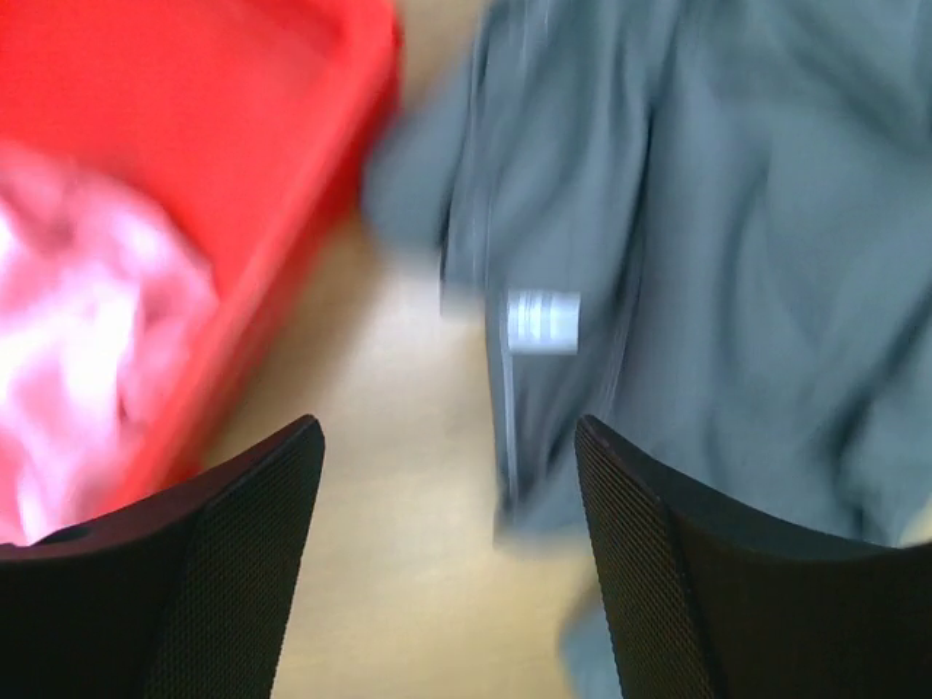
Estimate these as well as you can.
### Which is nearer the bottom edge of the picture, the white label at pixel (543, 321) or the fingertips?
The fingertips.

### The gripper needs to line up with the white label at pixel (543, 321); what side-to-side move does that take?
Right 3.8cm.

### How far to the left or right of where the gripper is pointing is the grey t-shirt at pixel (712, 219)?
Right 10.4cm.

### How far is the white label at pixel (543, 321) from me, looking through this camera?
Approximately 24.5cm.

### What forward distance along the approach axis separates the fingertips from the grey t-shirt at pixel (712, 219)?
Approximately 10.6cm.

